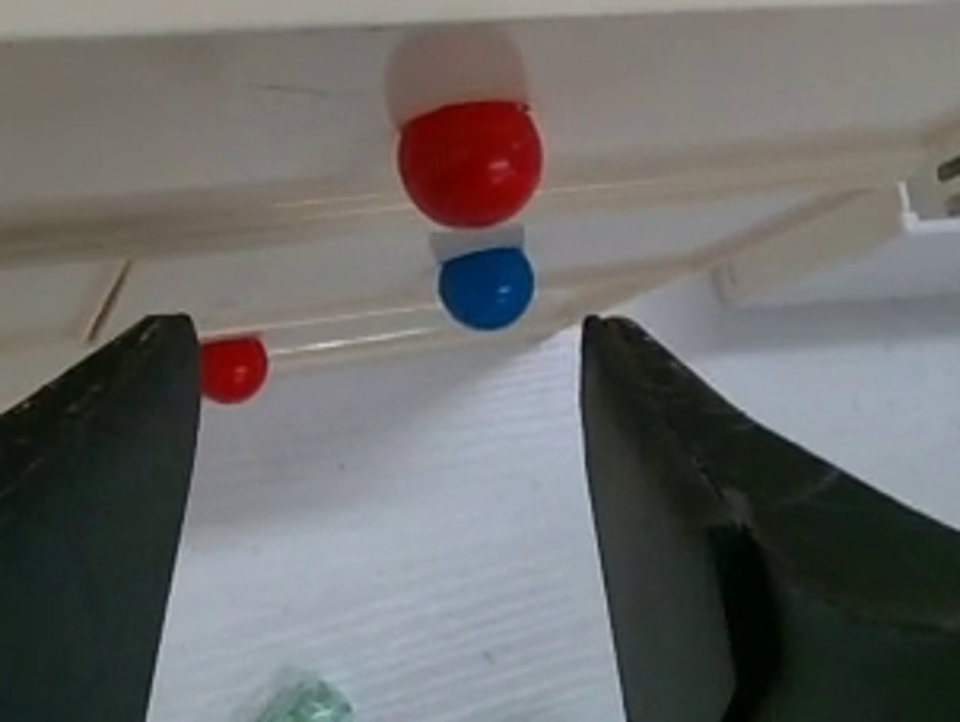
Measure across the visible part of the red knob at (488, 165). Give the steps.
Real size ≈ 1.9 cm
Edge pixels: (398, 165), (541, 165)
Size in pixels = 541 - 398 = 143 px
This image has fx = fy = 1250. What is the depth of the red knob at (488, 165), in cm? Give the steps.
Depth = focal length · real size / size in pixels = 1250 · 1.9 / 143 = 16.6 cm
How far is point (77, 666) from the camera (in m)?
0.10
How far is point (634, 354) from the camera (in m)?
0.12
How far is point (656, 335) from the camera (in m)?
0.40
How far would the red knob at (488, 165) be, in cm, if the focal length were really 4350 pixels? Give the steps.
Depth = focal length · real size / size in pixels = 4350 · 1.9 / 143 = 57.8 cm
